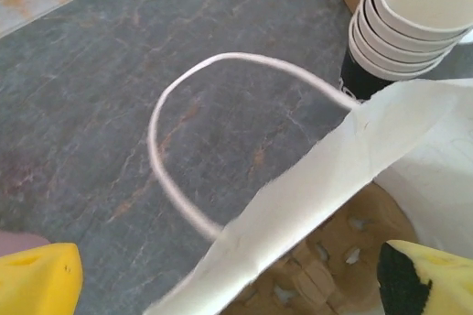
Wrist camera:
1. If the bag @ (x=435, y=142) were slid sideways to the farther side edge of the photo, which edge would it reach, left or right?
left
2. When the bag @ (x=435, y=142) is dragged toward the photo's centre, which side of it leads, right or left?
left
